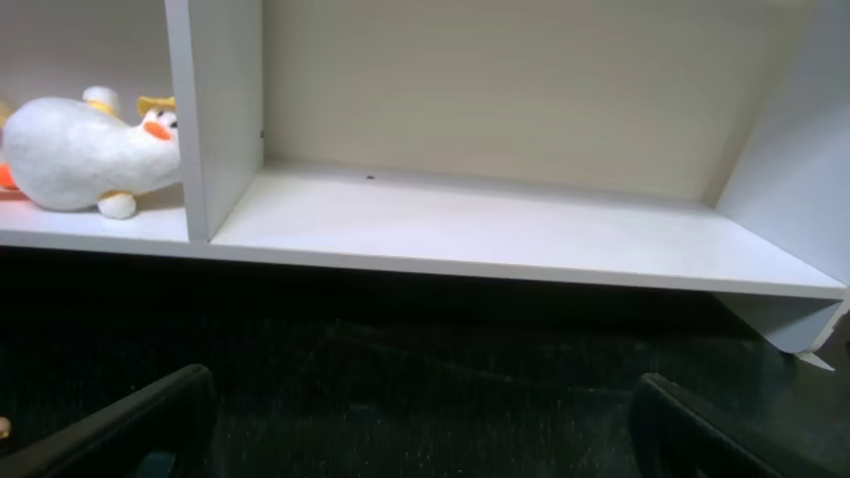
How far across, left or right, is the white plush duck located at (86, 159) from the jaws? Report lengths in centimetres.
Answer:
23.1 left
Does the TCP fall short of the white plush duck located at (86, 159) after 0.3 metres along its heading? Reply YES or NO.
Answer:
NO
